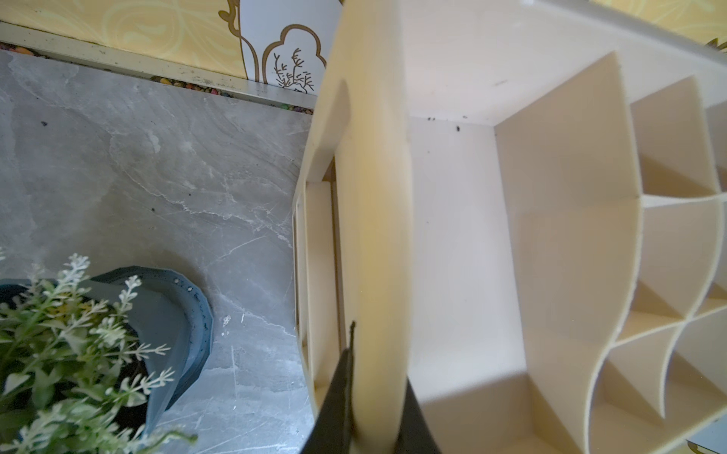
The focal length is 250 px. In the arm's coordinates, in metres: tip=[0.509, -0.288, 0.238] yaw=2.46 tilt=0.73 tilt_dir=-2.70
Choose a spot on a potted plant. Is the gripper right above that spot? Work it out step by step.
Potted plant: at (81, 398)
Where the gripper would land: (298, 298)
Error right in the picture ≈ -0.118 m
Error up in the picture ≈ -0.025 m
Picture right, in the arm's axes = (cos(yaw), sin(yaw)) = (cos(2.46), sin(2.46)) = (-0.777, 0.630)
Picture up, in the arm's axes = (-sin(yaw), cos(yaw)) = (-0.630, -0.777)
Move = error right * picture right + error up * picture up = -0.118 * (-0.777, 0.630) + (-0.025) * (-0.630, -0.777) = (0.107, -0.055) m
Goal = tip + move = (0.509, -0.288) + (0.107, -0.055) = (0.616, -0.343) m
Distance to move = sqrt(0.107^2 + (-0.055)^2) = 0.120 m
Lined up (within 0.02 m)? 0.120 >= 0.02, so no
